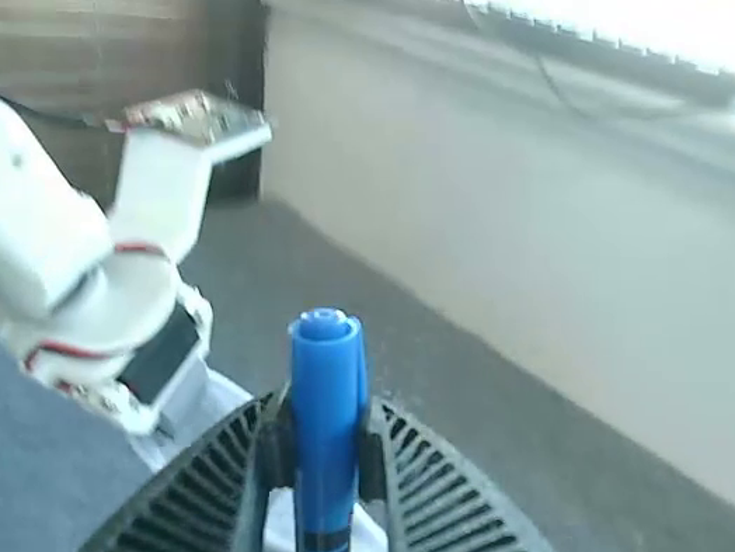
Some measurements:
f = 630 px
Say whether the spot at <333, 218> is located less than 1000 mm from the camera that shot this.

Yes.

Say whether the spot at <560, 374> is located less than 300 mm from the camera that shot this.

No.

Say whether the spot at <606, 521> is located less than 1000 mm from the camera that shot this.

Yes.

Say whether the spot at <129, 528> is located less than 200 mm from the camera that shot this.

Yes.

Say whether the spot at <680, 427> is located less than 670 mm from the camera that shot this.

Yes.

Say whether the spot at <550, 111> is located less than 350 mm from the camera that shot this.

No.

